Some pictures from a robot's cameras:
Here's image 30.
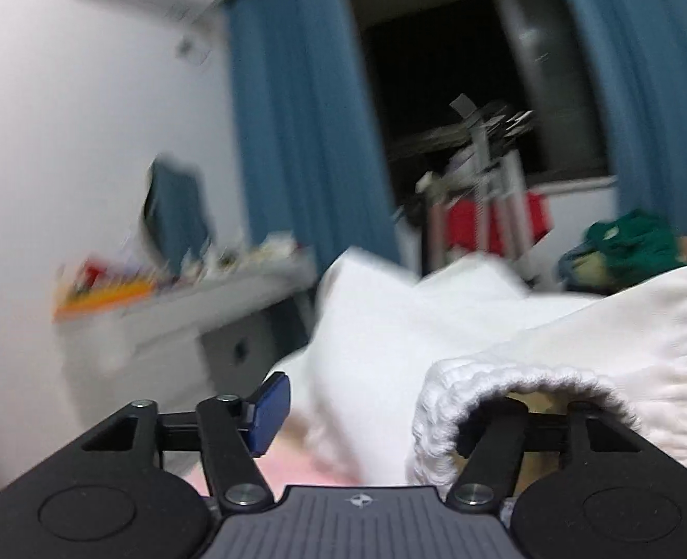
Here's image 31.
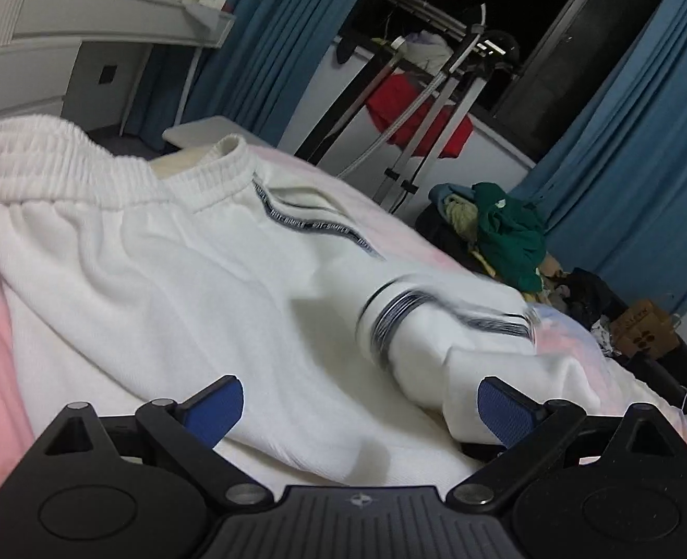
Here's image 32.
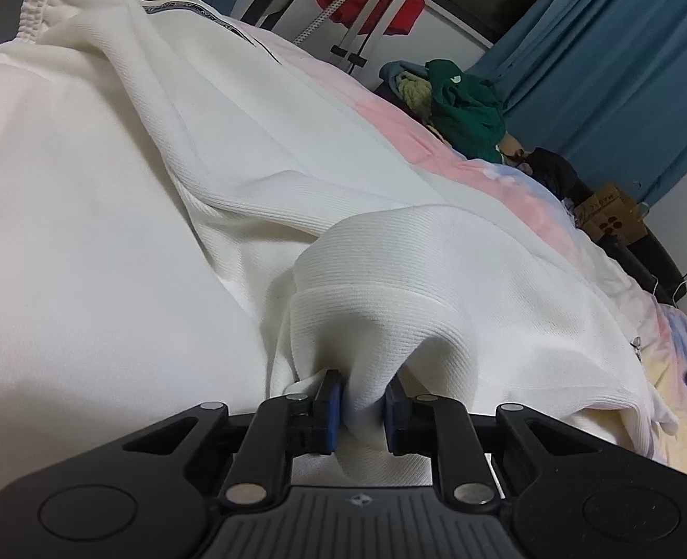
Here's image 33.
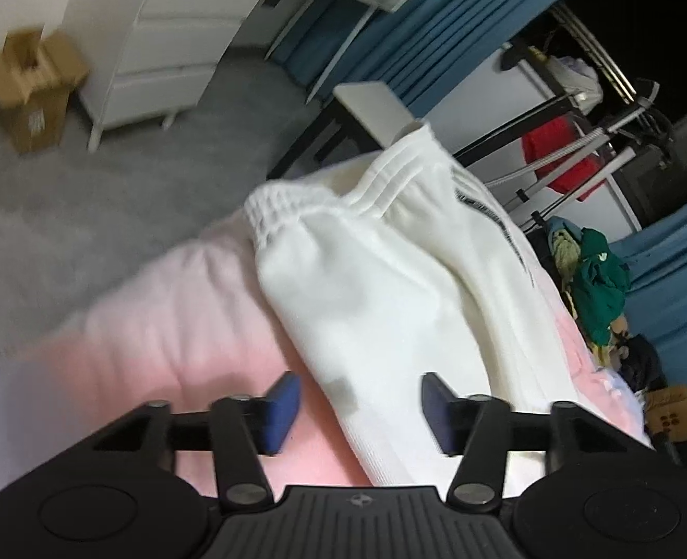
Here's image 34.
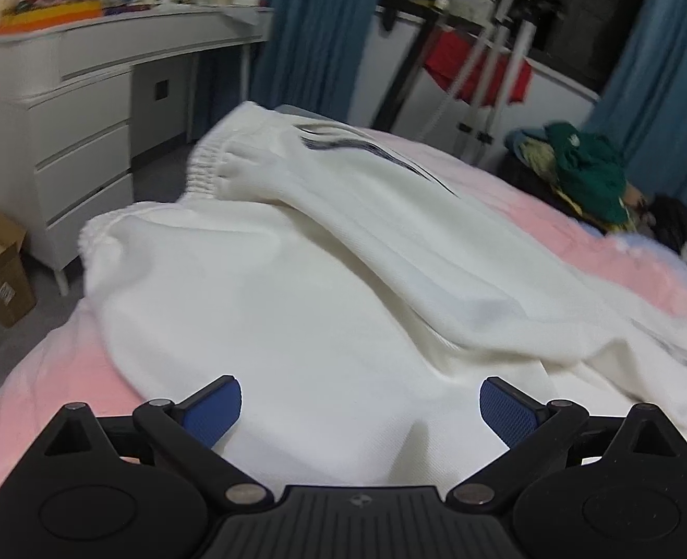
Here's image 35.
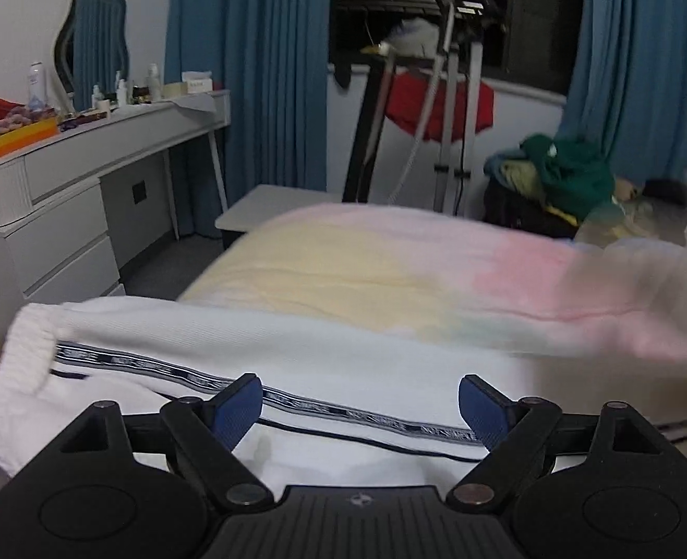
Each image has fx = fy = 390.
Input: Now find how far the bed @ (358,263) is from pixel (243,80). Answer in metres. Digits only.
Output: 1.67
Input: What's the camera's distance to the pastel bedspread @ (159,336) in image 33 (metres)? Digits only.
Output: 0.21
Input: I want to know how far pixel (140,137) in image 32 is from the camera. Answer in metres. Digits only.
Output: 0.16
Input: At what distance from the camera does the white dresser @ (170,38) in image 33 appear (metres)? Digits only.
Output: 0.77
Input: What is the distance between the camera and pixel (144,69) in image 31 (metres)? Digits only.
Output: 1.59
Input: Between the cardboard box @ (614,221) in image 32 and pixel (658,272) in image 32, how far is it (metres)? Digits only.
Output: 0.35
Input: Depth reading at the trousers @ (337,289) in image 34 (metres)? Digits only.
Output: 0.28
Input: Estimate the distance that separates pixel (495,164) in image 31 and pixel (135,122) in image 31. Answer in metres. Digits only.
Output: 1.86
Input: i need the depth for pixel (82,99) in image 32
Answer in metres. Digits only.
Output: 0.15
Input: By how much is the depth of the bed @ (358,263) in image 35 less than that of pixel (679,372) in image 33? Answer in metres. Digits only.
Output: 1.06
